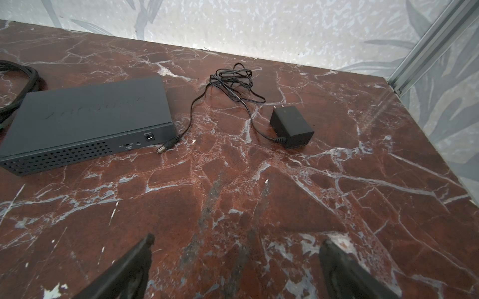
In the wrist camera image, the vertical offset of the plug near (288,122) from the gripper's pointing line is 0.8 inches up.
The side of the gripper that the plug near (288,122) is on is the right.
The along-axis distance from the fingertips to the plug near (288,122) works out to 5.7 inches.
